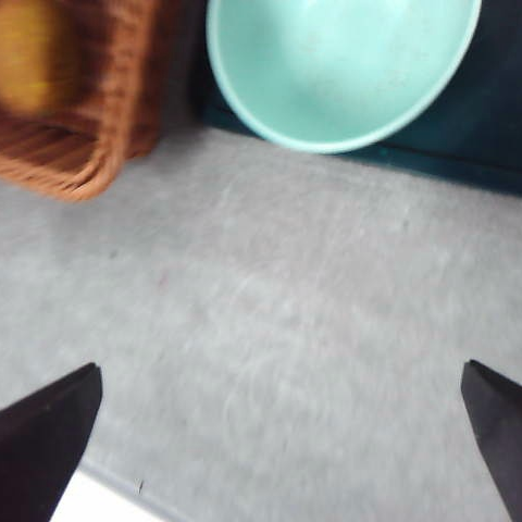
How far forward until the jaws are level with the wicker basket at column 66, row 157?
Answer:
0.19 meters
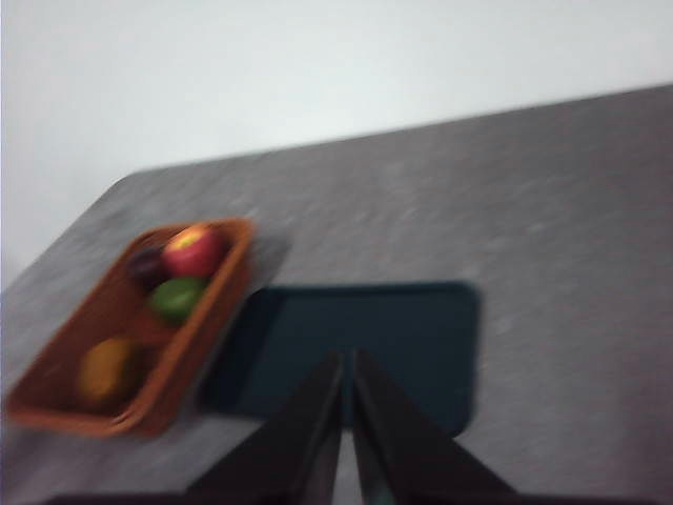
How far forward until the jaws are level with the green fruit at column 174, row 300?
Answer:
0.36 meters
